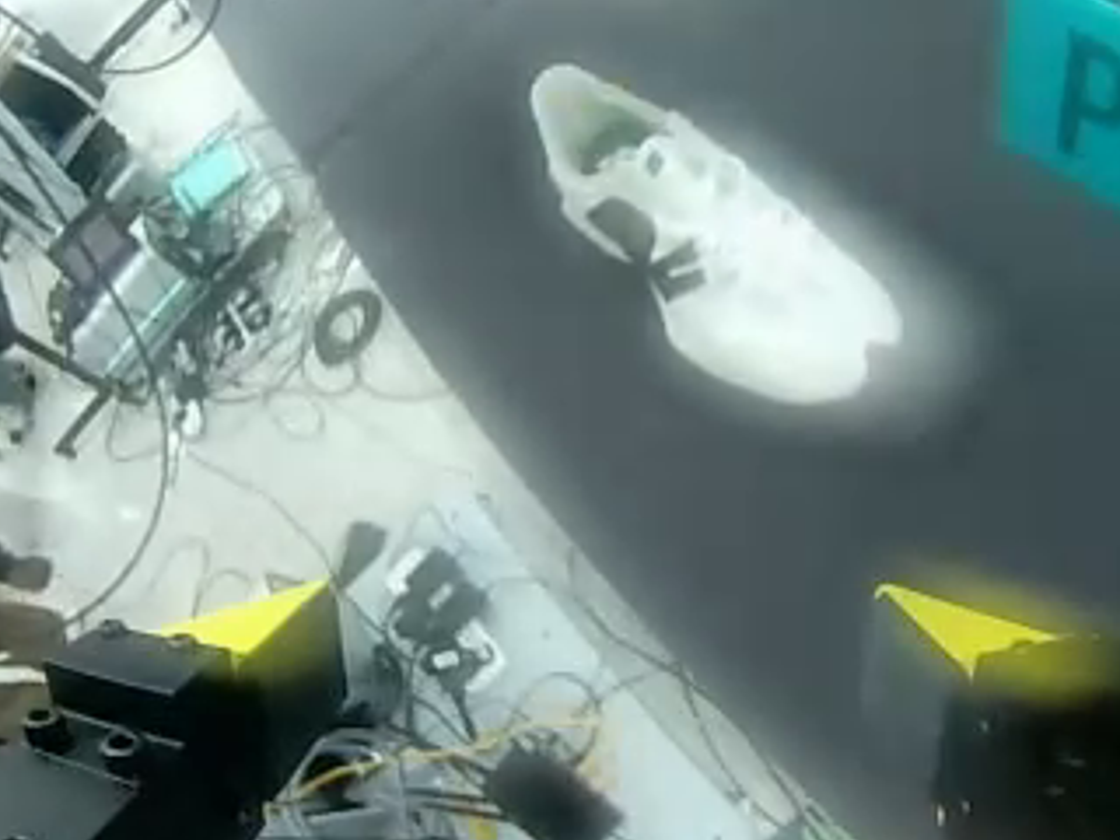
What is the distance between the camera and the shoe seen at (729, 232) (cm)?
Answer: 41.6 centimeters.
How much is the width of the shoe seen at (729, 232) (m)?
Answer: 0.095 meters.
